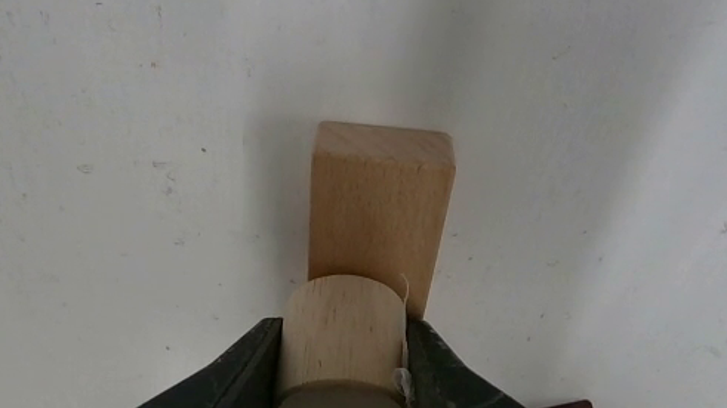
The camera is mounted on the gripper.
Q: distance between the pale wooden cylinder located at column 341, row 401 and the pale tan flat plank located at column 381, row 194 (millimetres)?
approximately 44 mm

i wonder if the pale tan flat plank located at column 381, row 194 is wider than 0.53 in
yes

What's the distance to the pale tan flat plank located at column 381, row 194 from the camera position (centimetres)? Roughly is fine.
approximately 12 cm

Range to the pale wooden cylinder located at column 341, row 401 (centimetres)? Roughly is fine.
approximately 12 cm

